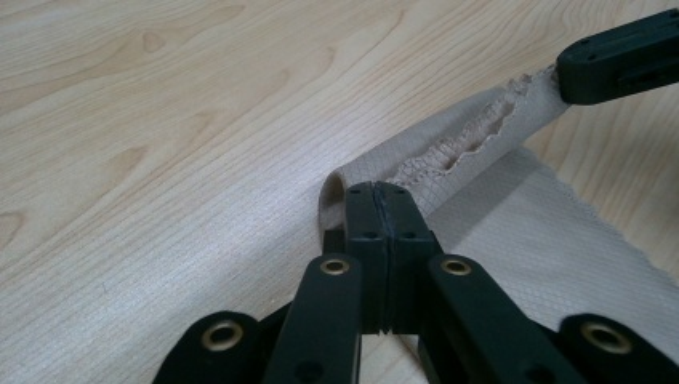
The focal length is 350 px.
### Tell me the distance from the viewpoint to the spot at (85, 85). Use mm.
166 millimeters

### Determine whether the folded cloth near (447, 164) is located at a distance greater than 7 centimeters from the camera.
Yes

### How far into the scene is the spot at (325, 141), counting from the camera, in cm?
17.2 centimeters

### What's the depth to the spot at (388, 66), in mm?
203 millimeters

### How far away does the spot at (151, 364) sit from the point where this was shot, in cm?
11.9 centimeters

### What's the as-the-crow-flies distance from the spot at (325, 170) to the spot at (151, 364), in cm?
10.2 centimeters

